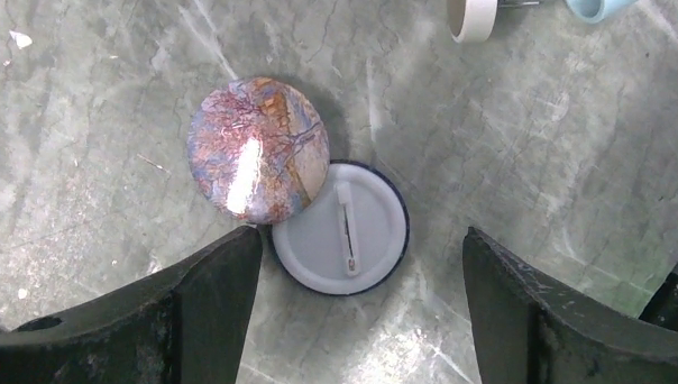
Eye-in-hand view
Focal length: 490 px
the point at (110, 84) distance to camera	151 mm.
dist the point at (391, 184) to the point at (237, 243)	51 mm.
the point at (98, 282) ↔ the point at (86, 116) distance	53 mm.
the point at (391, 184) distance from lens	151 mm.
